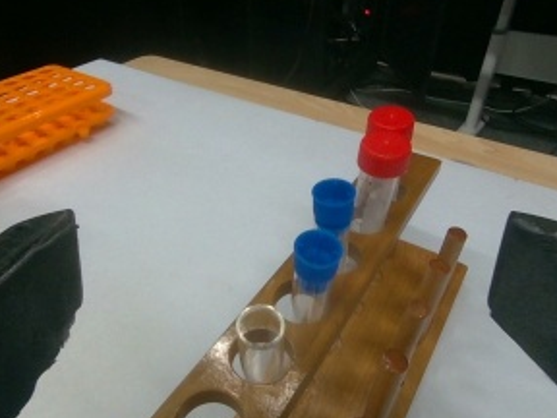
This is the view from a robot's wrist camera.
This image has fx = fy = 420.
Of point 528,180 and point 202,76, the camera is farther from point 202,76.
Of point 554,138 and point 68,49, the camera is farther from point 554,138.
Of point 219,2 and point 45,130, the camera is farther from point 219,2.
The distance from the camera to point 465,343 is 26 cm.
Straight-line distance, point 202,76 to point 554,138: 156 cm.
